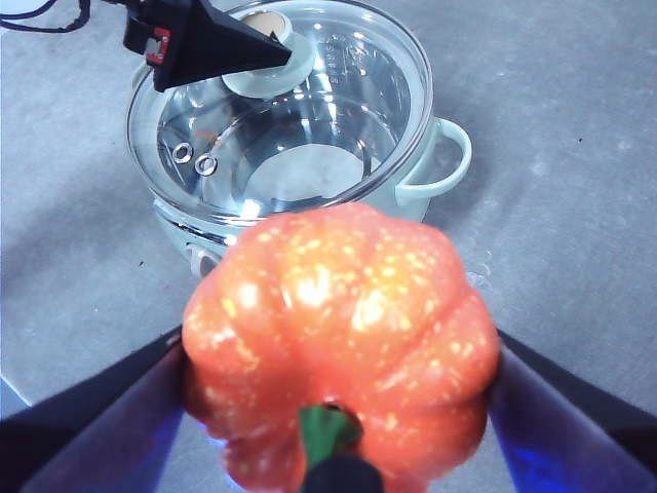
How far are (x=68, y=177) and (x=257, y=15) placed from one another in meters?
0.342

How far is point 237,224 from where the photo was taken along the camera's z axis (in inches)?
12.29

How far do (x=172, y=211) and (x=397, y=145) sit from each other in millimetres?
169

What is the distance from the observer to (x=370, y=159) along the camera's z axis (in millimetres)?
458

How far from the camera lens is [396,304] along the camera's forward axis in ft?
0.323

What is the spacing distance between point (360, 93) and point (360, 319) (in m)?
0.375

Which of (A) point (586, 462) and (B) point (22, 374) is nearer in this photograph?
(A) point (586, 462)

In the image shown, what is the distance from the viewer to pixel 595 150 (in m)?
0.472

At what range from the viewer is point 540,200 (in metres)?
0.450

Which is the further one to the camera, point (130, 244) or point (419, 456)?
point (130, 244)

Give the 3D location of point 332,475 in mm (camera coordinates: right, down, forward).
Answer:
(-1, 37, 74)

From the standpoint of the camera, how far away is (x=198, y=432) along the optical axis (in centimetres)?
37.8

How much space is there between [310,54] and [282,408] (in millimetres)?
286

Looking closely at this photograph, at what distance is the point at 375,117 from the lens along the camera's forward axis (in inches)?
17.57

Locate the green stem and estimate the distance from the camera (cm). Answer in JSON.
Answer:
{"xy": [326, 429], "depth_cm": 9.3}

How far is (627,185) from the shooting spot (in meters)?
0.447

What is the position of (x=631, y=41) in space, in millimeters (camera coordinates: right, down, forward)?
(348, -240, 545)

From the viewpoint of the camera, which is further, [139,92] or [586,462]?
[139,92]
